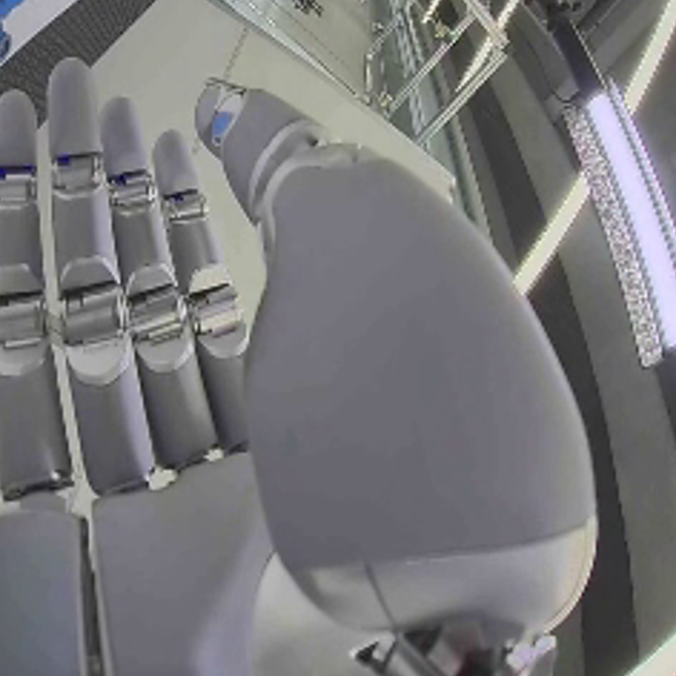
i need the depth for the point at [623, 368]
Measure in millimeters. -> That's 2144 mm.
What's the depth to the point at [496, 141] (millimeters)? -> I'd estimate 3120 mm.
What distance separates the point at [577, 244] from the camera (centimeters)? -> The point at [577, 244] sits about 243.3 cm away.
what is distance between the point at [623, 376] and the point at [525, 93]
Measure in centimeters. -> I get 194.5 cm.
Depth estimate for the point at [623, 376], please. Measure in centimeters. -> The camera is 214.8 cm from the point at [623, 376].
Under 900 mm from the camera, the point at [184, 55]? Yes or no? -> no
